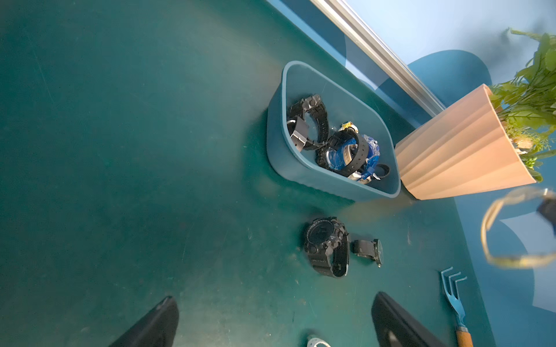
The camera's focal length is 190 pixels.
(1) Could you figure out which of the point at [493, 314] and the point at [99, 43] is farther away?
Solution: the point at [493, 314]
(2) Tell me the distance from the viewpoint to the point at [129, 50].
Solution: 8.5 inches
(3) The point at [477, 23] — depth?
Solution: 15.6 inches
